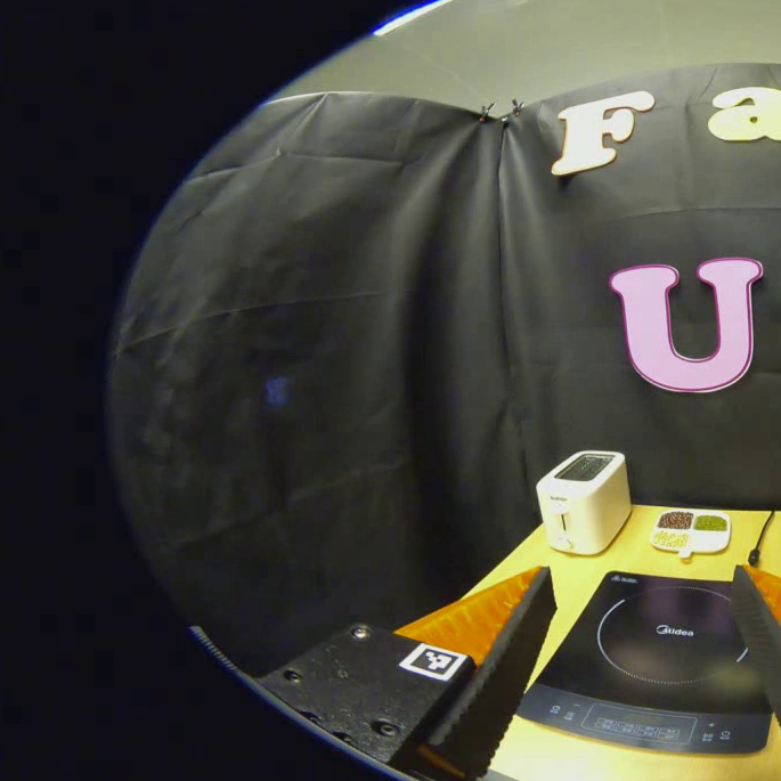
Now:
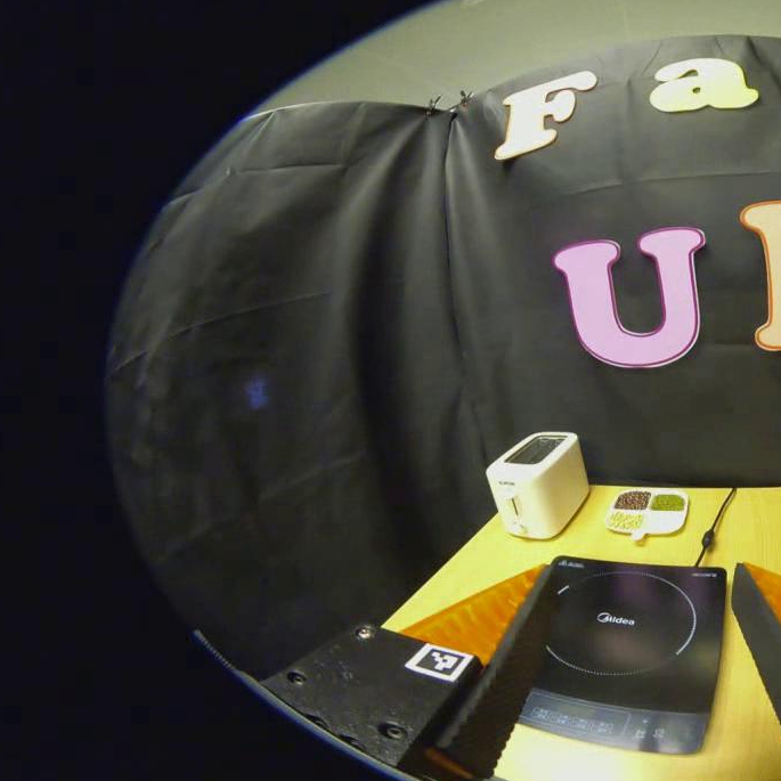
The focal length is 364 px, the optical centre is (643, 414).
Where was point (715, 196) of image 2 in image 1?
[771, 228]
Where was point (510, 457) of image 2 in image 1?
[559, 473]
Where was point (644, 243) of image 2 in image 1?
[703, 271]
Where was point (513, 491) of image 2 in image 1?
[564, 507]
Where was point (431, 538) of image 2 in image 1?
[463, 549]
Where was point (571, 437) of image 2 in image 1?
[619, 456]
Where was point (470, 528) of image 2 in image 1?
[509, 541]
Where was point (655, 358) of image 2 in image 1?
[706, 384]
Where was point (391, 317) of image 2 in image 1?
[441, 325]
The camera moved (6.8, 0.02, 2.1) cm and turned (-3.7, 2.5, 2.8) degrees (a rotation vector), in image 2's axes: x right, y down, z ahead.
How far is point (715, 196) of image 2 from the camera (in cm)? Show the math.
Same point in image 1: (771, 228)
Lens distortion: too large to triangulate
Estimated depth ≈ 52.4 cm
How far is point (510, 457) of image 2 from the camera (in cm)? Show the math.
Same point in image 1: (559, 473)
Lens distortion: too large to triangulate
Estimated depth ≈ 67.4 cm
